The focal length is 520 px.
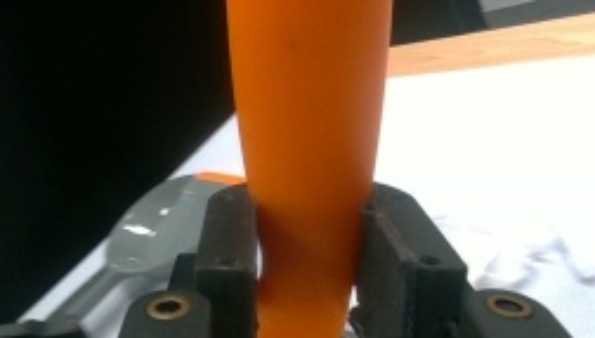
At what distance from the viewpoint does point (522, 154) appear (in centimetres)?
32.7

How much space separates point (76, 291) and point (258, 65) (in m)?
0.46

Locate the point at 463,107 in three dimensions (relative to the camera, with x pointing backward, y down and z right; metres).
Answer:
(-0.406, -0.046, 0.126)

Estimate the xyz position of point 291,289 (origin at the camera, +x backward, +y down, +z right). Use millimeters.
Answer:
(-96, 23, -1)

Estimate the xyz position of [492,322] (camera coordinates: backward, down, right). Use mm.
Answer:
(-69, 20, 26)

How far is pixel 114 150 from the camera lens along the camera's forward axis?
3.257 ft

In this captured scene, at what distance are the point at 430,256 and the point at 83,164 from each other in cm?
97.9

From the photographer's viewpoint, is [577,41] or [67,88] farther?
[67,88]

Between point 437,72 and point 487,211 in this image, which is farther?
point 437,72

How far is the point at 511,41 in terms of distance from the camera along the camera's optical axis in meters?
0.49

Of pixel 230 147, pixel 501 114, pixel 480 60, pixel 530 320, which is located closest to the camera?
pixel 530 320

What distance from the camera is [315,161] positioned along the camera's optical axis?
8.7 centimetres

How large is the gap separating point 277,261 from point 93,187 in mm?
959

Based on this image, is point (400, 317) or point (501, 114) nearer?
point (400, 317)

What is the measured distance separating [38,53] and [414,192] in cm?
80.8

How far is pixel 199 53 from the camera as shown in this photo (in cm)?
110.5

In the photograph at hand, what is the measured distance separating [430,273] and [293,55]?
1.51 inches

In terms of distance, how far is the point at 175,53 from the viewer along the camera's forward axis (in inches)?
42.20

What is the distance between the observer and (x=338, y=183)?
3.51 inches

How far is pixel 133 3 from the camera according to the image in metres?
1.01

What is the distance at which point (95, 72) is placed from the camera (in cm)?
96.8

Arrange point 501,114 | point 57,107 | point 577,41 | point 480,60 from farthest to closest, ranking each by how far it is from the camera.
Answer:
point 57,107, point 480,60, point 577,41, point 501,114

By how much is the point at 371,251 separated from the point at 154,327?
0.135ft
